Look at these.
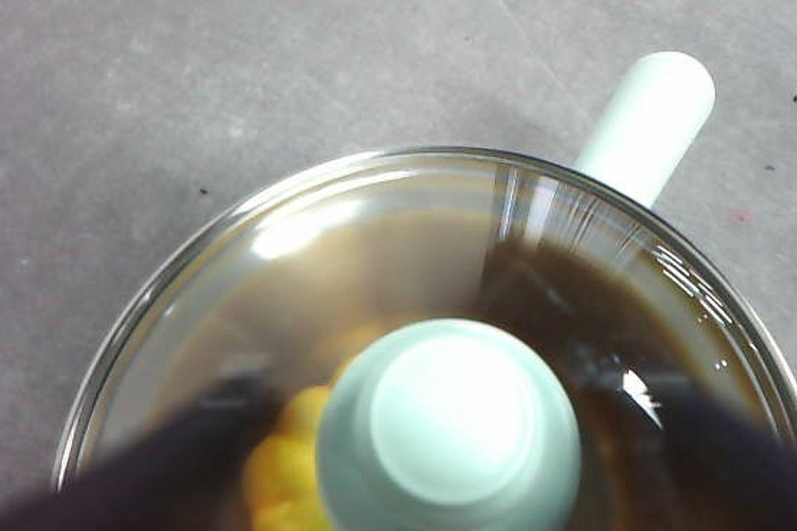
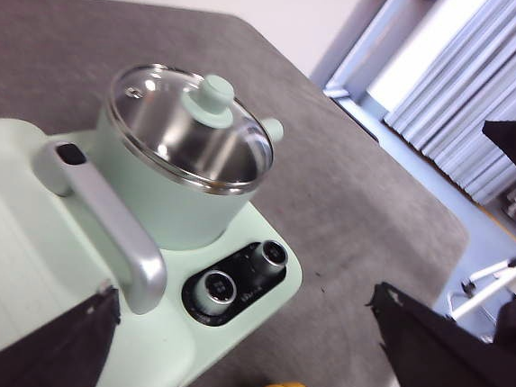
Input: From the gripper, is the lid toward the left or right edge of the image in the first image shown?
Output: Right.
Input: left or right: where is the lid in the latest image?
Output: Left.
